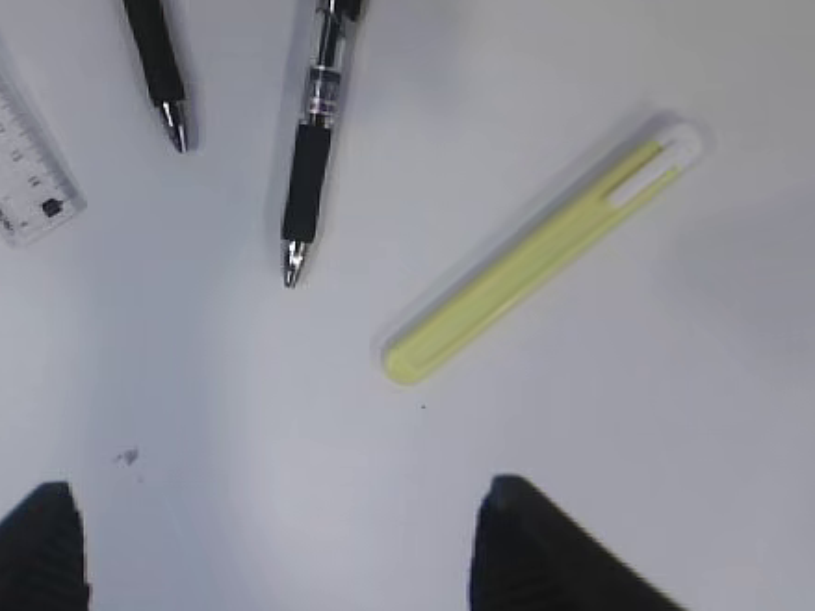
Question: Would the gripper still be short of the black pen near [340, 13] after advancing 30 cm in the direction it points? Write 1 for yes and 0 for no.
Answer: 0

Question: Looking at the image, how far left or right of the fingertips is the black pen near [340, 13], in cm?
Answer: 2.5 to the right

